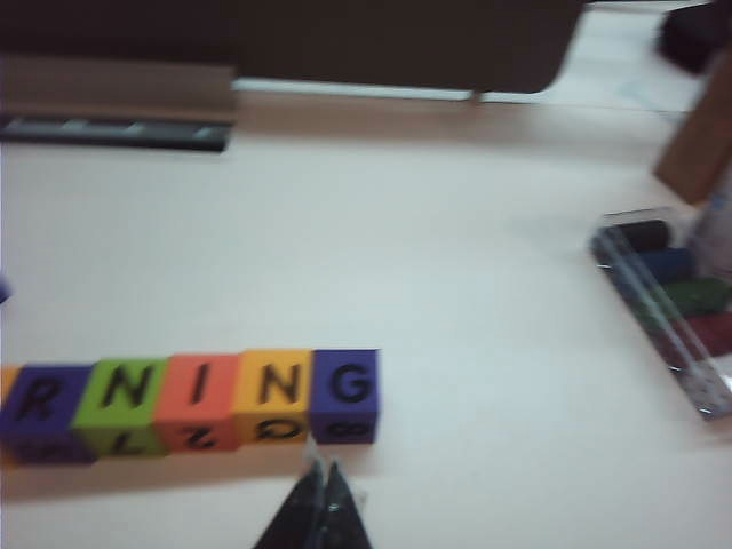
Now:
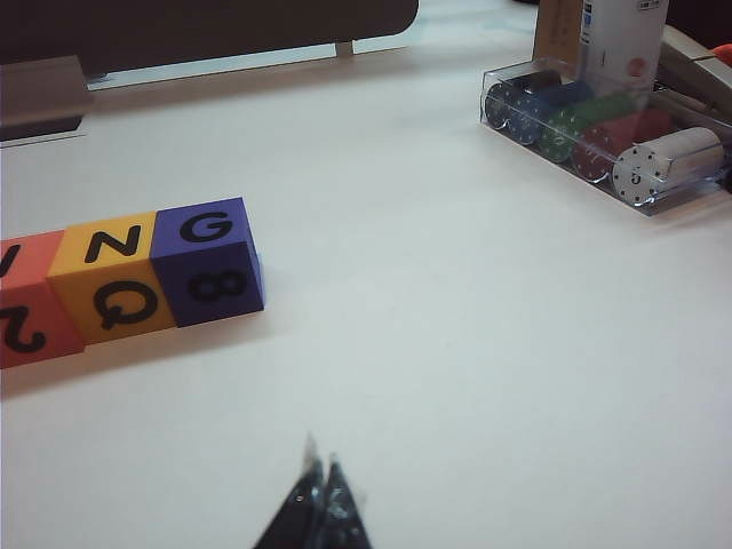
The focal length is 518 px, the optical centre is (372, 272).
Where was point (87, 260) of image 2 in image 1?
[259, 401]
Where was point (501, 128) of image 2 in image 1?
[603, 267]
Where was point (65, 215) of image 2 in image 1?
[216, 277]
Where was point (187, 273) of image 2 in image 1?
[329, 422]
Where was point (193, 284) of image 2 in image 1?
[332, 427]
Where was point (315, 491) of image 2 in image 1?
on the gripper
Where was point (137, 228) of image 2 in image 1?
[297, 367]
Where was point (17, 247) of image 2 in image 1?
[205, 368]
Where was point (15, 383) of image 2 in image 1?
[190, 469]
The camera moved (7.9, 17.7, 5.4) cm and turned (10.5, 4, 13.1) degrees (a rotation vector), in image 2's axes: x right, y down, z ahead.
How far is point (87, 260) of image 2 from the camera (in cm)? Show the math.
Same point in image 1: (259, 401)
Lens distortion: small
Without the rotation = (259, 401) rotated by (-10.5, -4, -13.1) degrees = (258, 540)
Shift in y = 540 - 260 = 280 px
Pixels from centre = 540 - 272 = 268 px
Depth = (focal length × move down - pixels from centre × move ahead) / shift = (518 × 17.7 - 268 × 5.4) / 280 = (9168.6 - 1447.2) / 280 = 7721.4 / 280 = 27.6 cm
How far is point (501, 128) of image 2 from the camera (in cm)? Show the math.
Same point in image 1: (603, 267)
Lens distortion: small
Without the rotation = (603, 267) rotated by (-10.5, -4, -13.1) degrees = (566, 313)
Shift in y = 313 - 128 = 185 px
Pixels from centre = 313 - 272 = 41 px
Depth = (focal length × move down - pixels from centre × move ahead) / shift = (518 × 17.7 - 41 × 5.4) / 185 = (9168.6 - 221.4) / 185 = 8947.2 / 185 = 48.4 cm
